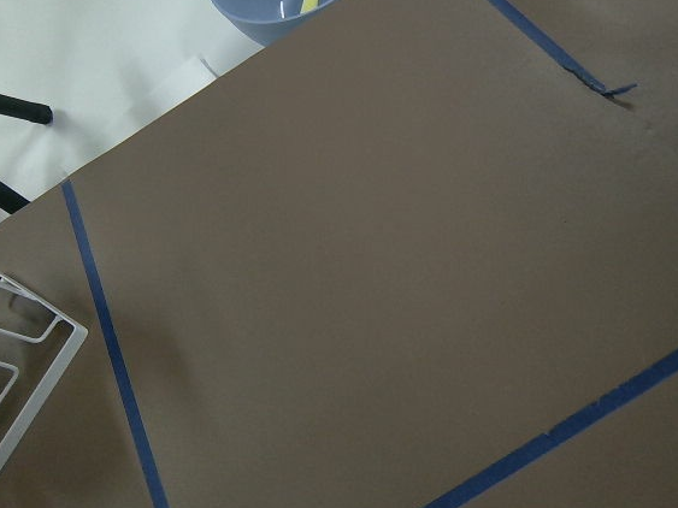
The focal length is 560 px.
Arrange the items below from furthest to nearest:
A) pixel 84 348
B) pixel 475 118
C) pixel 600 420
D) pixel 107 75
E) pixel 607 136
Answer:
pixel 107 75 → pixel 84 348 → pixel 475 118 → pixel 607 136 → pixel 600 420

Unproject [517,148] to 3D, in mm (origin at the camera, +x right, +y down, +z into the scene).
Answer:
(125, -74, 388)

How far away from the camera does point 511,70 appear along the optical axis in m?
0.414

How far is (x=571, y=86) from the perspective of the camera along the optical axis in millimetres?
394

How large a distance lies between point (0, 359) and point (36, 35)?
554mm

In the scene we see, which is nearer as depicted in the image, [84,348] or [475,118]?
[475,118]

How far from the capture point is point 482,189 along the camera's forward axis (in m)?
0.385

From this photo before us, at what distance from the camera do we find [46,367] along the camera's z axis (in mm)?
440

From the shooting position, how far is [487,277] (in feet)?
1.183

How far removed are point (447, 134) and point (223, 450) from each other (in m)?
0.271

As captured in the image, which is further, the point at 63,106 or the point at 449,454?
the point at 63,106

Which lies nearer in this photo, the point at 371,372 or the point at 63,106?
the point at 371,372

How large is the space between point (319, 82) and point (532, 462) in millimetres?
329

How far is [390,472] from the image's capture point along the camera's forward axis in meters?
0.334

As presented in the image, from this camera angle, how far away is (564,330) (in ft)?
1.094

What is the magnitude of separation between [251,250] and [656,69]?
31.6cm

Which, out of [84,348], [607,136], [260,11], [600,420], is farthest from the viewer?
[260,11]

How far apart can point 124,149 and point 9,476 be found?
0.278 metres

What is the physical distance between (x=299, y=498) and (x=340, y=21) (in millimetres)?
383

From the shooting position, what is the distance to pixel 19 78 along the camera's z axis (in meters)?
0.777

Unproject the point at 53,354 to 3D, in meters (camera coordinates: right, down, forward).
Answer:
(-0.222, 0.078, 0.442)

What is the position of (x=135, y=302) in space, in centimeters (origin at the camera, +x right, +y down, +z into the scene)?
(-15.8, 3.8, 44.2)

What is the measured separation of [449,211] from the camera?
1.269 ft
